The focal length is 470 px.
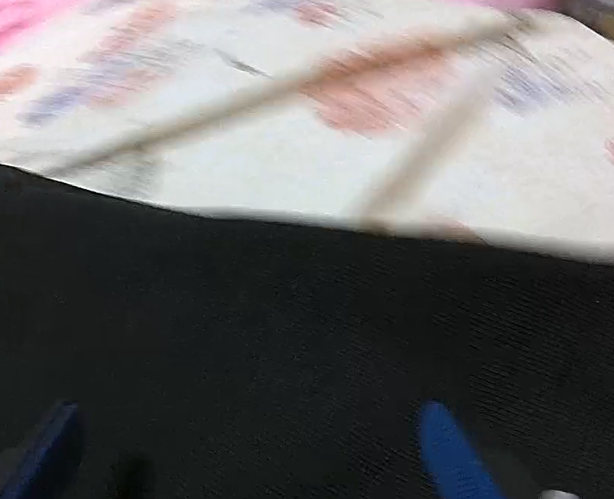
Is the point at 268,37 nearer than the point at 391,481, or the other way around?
the point at 391,481

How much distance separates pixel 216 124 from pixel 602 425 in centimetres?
24.5

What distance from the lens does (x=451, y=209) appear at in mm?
198

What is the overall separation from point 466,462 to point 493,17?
33.2 centimetres

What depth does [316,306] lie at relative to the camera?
0.14 metres

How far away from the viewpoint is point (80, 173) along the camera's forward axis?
265mm

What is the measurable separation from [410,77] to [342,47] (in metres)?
0.07

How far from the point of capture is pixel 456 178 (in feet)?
0.69

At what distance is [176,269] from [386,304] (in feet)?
0.23

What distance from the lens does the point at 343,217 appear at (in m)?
0.20

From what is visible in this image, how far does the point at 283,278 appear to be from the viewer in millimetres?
146

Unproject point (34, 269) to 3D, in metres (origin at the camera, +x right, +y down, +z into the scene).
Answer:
(-0.103, 0.006, 0.158)

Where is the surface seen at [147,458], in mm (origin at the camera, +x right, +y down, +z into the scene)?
(-43, 57, 114)

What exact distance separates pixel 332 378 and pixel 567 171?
0.16m

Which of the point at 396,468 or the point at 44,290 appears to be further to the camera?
the point at 44,290

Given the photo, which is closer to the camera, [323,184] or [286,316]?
[286,316]

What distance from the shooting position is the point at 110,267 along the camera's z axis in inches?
6.13

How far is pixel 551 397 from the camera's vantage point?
0.369 feet

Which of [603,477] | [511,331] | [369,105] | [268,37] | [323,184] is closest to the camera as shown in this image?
[603,477]

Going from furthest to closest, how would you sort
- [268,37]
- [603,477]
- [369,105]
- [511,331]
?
1. [268,37]
2. [369,105]
3. [511,331]
4. [603,477]

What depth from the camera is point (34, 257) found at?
16.2cm

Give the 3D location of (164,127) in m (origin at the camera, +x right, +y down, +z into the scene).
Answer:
(-0.086, -0.077, 0.276)

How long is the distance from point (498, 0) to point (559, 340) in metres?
0.83
